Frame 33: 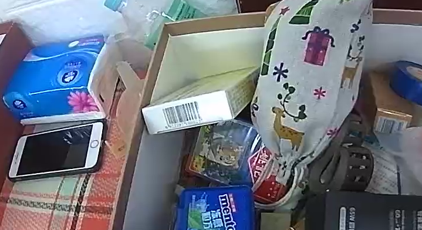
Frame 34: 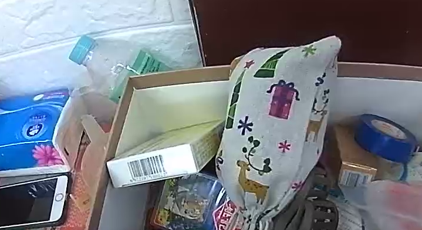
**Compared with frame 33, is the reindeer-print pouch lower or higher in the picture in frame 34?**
lower

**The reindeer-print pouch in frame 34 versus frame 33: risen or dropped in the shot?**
dropped

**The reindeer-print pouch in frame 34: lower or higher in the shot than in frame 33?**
lower

